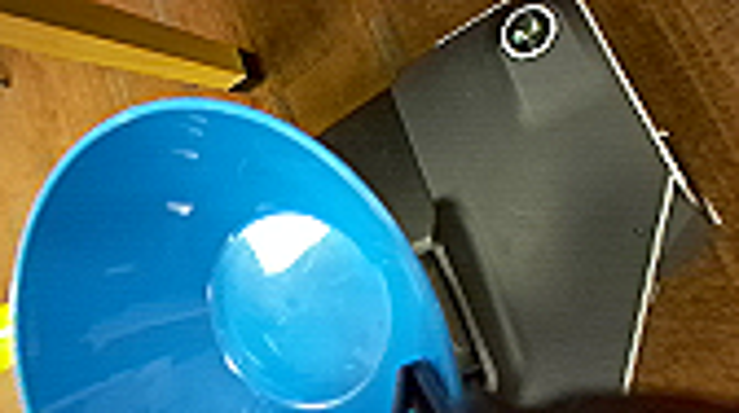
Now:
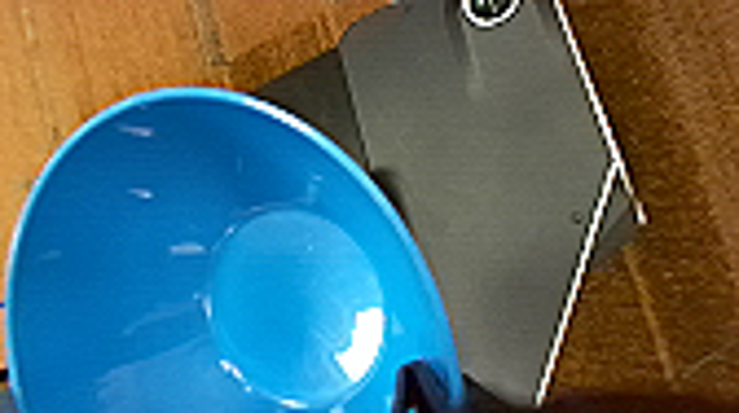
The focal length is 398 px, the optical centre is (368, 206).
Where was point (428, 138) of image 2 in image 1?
[484, 167]
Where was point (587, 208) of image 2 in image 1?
[648, 223]
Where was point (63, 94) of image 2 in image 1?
hidden
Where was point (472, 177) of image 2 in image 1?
[530, 200]
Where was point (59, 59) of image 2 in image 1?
hidden
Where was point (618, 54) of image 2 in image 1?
[675, 46]
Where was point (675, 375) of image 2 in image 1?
out of view
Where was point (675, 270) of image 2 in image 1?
out of view
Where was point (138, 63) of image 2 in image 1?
hidden
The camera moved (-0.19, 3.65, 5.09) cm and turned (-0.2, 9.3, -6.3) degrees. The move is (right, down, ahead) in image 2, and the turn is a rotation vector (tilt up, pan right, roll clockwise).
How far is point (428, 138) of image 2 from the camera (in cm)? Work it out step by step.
Match in image 1: (484, 167)
Lens distortion: small
Without the rotation = (484, 167) rotated by (0.2, -9.3, 6.3) degrees = (420, 176)
Disparity in y = 176 - 138 = 38 px
Pixels from centre = 176 - 206 = -30 px
Depth = (focal length × move down - pixels from centre × move ahead) / disparity = (398 × 3.65 - (-30) × 5.09) / 38 = (1452.7 - (-152.7)) / 38 = 1605.4 / 38 = 42.2 cm
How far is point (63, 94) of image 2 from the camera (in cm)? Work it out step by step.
Match in image 1: hidden, so can't triangulate
Depth by eye ≈ 102.4 cm
